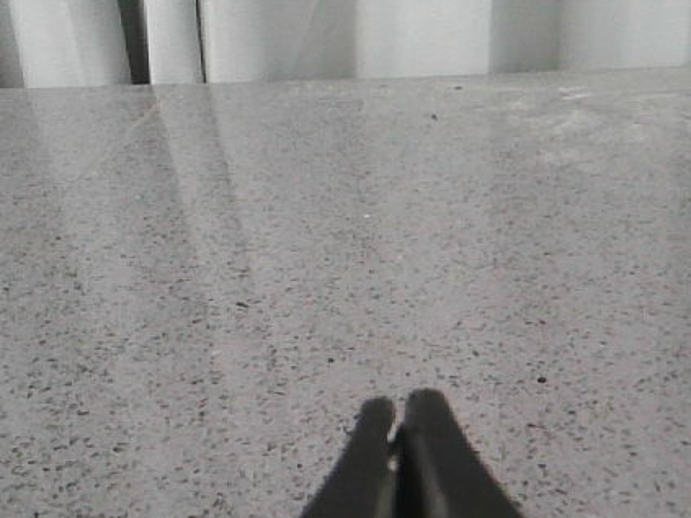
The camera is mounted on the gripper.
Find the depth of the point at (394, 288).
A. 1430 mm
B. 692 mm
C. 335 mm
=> C. 335 mm
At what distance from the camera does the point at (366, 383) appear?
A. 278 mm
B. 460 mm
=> A. 278 mm
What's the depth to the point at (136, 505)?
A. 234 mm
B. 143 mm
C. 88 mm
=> A. 234 mm
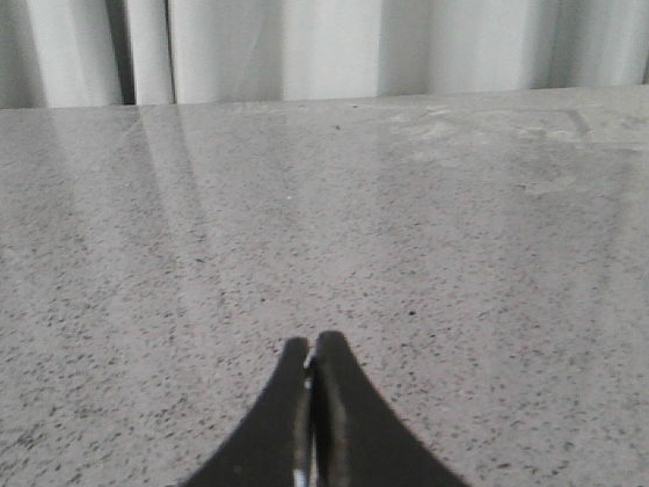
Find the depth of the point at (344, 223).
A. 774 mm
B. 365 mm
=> B. 365 mm
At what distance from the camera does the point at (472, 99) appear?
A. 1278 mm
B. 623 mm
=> B. 623 mm
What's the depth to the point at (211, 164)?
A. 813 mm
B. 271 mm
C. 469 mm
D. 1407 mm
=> C. 469 mm
